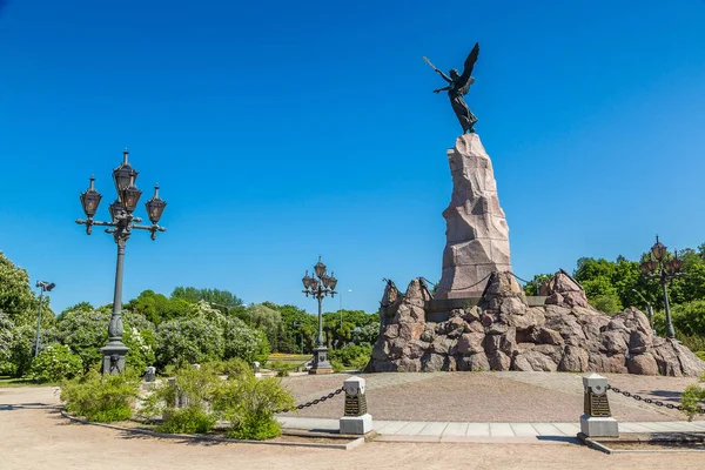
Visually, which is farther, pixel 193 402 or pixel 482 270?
pixel 482 270

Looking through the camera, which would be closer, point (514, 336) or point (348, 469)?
point (348, 469)

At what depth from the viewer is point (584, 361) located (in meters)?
17.4

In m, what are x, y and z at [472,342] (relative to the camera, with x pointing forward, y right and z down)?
(17.86, 4.00, 3.57)

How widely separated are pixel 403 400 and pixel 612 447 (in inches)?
232

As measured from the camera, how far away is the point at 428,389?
14.9 m

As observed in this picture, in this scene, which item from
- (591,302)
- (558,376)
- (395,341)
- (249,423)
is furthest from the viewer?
(591,302)

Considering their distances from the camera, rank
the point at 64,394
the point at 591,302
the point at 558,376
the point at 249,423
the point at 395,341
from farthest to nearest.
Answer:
the point at 591,302, the point at 395,341, the point at 558,376, the point at 64,394, the point at 249,423

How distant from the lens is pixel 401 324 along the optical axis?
2022cm

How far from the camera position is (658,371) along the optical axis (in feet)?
56.3

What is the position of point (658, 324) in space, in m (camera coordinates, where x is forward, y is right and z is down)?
(41.25, 23.46, 6.89)

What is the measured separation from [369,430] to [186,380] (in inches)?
150

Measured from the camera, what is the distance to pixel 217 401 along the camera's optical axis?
10.3 m

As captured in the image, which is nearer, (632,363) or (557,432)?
(557,432)

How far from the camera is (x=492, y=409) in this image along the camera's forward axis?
12.6m

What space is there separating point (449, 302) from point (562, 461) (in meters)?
12.9

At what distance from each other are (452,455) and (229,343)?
98.0 feet

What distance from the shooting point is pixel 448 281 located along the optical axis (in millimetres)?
23031

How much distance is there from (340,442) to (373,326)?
4074 cm

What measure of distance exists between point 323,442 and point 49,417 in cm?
815

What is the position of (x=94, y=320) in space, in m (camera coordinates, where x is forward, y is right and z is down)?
(28.72, -13.76, 4.54)

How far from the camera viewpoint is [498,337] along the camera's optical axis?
18.0 m

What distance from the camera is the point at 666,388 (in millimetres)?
14992
